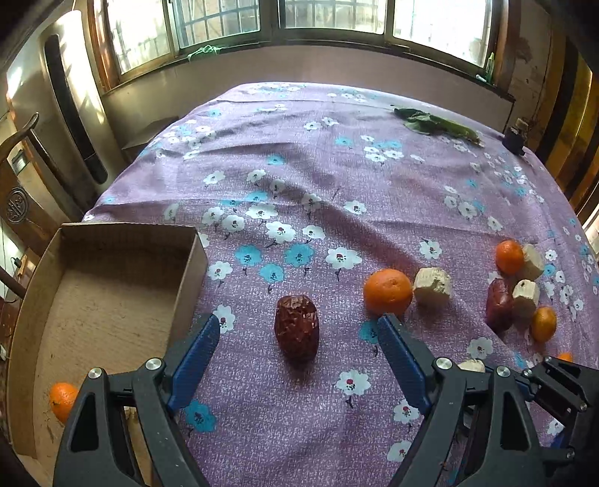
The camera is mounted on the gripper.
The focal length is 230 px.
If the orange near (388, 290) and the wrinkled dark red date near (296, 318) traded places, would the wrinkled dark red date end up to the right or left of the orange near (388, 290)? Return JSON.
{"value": "right"}

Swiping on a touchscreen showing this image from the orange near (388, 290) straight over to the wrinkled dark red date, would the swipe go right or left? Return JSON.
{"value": "left"}

